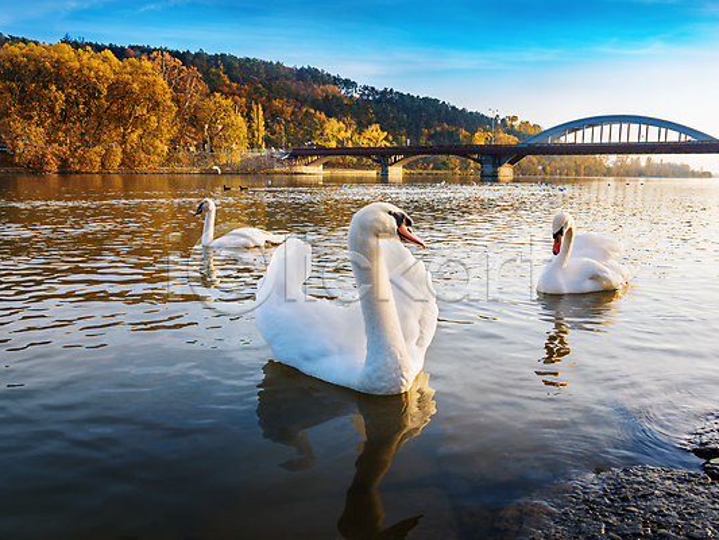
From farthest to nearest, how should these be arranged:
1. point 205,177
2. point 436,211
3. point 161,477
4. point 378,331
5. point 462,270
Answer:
point 205,177
point 436,211
point 462,270
point 378,331
point 161,477

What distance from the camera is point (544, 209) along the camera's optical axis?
23.6m

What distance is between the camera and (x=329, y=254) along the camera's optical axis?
419 inches

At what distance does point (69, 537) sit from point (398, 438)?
194 centimetres

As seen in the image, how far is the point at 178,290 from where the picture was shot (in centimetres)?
745

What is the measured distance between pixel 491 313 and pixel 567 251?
2.03m

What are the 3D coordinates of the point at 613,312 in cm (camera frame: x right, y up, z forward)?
(325, -54, 663)

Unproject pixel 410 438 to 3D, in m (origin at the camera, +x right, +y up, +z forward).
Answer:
(0.35, -1.13, 3.48)

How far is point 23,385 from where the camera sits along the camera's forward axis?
13.7ft

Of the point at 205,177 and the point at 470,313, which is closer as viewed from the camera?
the point at 470,313

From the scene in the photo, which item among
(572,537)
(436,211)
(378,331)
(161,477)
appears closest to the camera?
(572,537)

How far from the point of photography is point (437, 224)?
16.8 m

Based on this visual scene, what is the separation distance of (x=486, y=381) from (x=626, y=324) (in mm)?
2691

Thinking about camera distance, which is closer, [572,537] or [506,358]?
[572,537]

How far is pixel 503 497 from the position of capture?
2.82 m

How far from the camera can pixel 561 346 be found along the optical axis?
5.35 meters

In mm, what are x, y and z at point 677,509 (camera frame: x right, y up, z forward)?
(1617, -1216, 2631)

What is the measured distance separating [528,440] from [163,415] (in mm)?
2552

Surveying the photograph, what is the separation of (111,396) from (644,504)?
3679 millimetres

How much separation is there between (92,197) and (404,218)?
80.8 feet

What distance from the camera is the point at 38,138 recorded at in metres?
61.5

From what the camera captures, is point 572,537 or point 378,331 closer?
point 572,537

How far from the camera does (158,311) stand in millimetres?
6368
